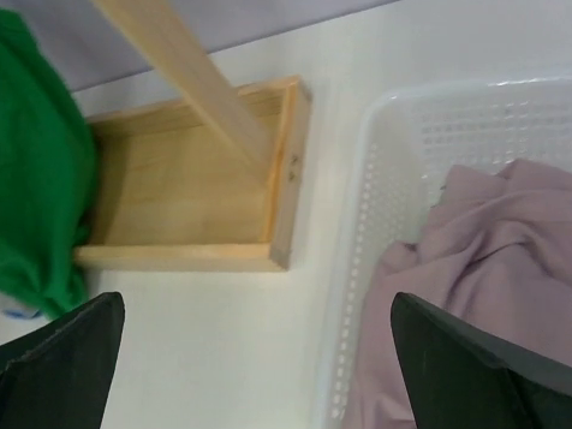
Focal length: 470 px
point (261, 358) depth from viewpoint	496 millimetres
point (274, 427) depth from viewpoint	459 millimetres
point (108, 317) depth from viewpoint	132 millimetres
point (502, 30) depth from viewpoint	553 millimetres
point (49, 177) depth from viewpoint	564 millimetres
point (240, 237) depth from viewpoint	567 millimetres
range point (261, 358) to point (49, 177)	338 millimetres
